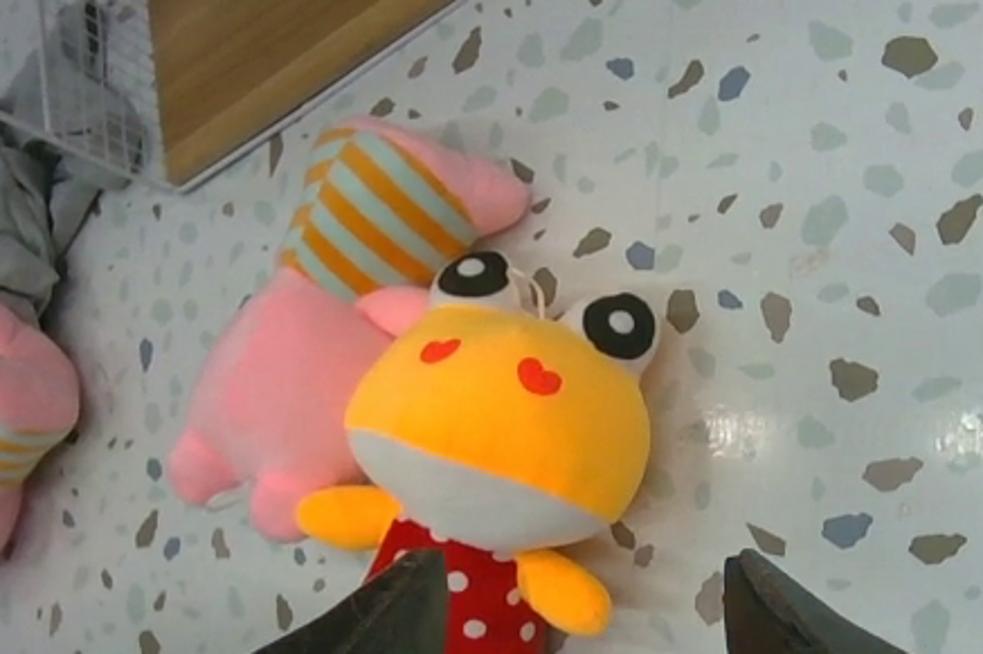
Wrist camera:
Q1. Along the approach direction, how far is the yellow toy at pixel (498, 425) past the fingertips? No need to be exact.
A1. 12 centimetres

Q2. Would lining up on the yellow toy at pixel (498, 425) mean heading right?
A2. no

